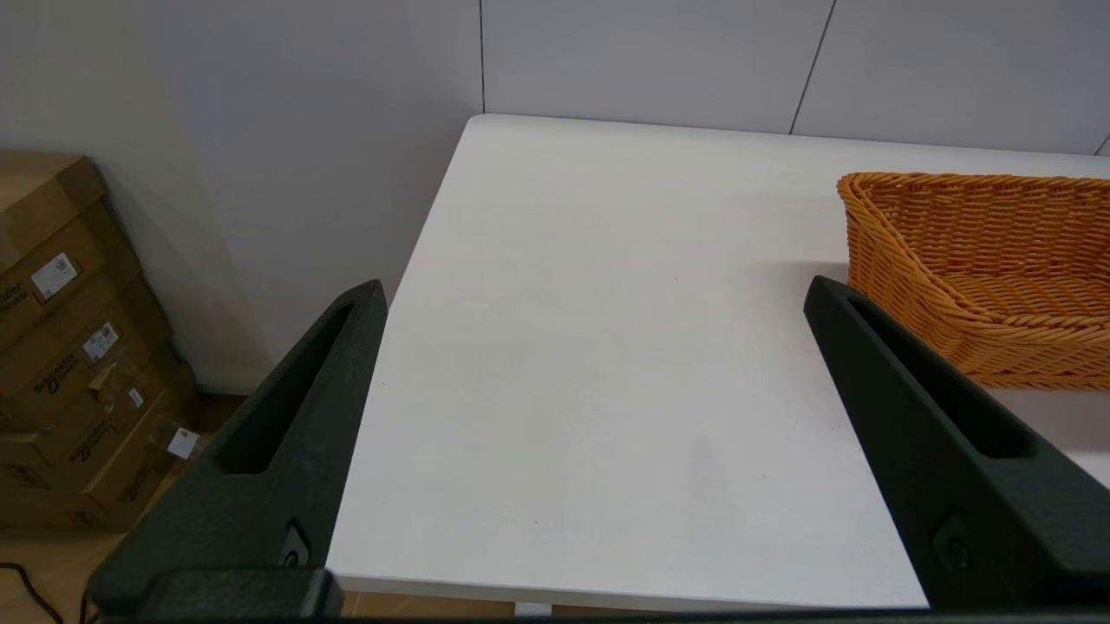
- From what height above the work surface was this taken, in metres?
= 0.29
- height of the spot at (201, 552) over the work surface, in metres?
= 0.22
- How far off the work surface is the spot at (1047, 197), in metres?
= 0.08
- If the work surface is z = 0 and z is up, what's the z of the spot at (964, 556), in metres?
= 0.22
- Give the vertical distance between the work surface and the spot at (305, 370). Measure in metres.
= 0.22
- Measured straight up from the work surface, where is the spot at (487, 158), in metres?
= 0.00
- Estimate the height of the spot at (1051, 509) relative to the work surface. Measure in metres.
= 0.23
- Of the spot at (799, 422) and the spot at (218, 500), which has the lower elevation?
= spot at (799, 422)
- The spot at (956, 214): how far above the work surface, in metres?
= 0.07
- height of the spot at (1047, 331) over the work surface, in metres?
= 0.08
